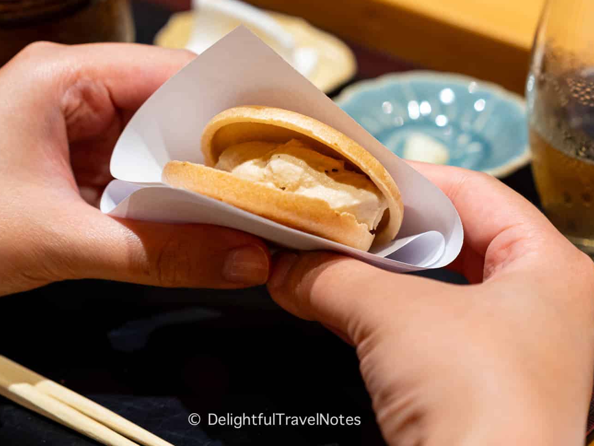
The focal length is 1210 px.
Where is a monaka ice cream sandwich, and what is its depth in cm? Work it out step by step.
Pixel: (294, 176)
Edge pixels: (201, 144), (403, 210)
Span in the image = √((403 - 201)² + (210 - 144)²) = 213 px
Real span ≈ 7.5 cm
Distance from the camera = focal length · real span / span in the image = 1210 · 7.5 / 213 = 42.6 cm
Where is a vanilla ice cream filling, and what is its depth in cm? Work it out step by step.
Pixel: (306, 176)
Edge pixels: (227, 149), (386, 204)
Span in the image = √((386 - 227)² + (204 - 149)²) = 168 px
Real span ≈ 6.0 cm
Distance from the camera = focal length · real span / span in the image = 1210 · 6.0 / 168 = 43.2 cm
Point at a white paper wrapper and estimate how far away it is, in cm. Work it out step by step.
Pixel: (277, 90)
Edge pixels: (136, 114), (461, 226)
Span in the image = √((461 - 136)² + (226 - 114)²) = 344 px
Real span ≈ 12.9 cm
Distance from the camera = focal length · real span / span in the image = 1210 · 12.9 / 344 = 45.4 cm
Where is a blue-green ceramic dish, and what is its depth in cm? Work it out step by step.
Pixel: (443, 117)
Edge pixels: (342, 92), (527, 140)
Span in the image = √((527 - 342)² + (140 - 92)²) = 191 px
Real span ≈ 10.1 cm
Distance from the camera = focal length · real span / span in the image = 1210 · 10.1 / 191 = 64.0 cm
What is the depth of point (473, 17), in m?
0.709
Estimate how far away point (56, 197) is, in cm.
46.9
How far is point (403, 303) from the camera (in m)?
0.405
